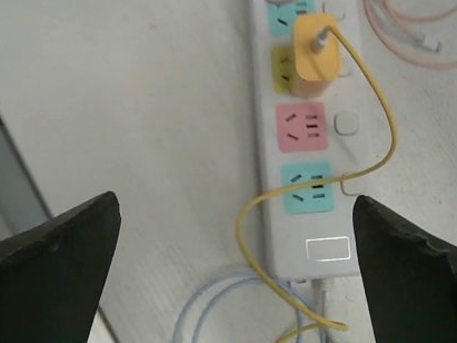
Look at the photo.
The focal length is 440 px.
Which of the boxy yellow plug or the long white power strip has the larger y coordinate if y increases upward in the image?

the boxy yellow plug

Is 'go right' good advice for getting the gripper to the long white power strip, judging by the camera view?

yes

